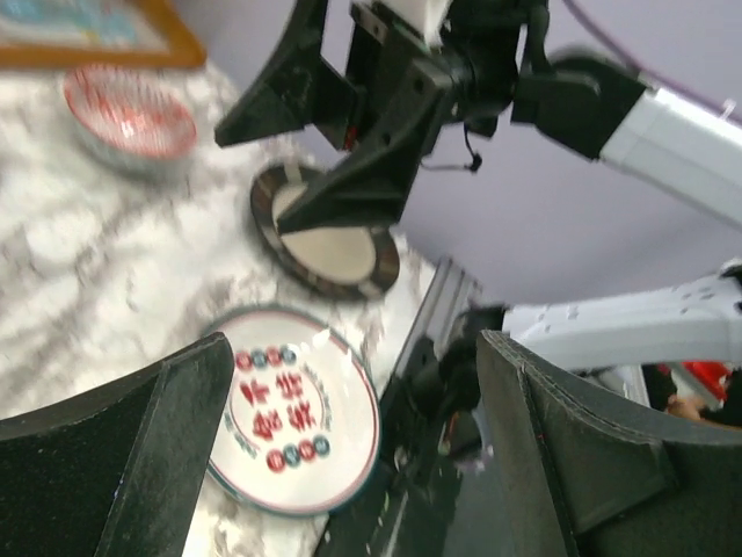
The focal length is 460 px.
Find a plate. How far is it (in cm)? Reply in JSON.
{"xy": [295, 453], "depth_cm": 40.8}
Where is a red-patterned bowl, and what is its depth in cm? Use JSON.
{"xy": [135, 127], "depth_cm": 49.1}
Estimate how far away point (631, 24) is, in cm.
53.1
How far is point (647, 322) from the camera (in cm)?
37.3
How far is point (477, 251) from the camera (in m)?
0.75
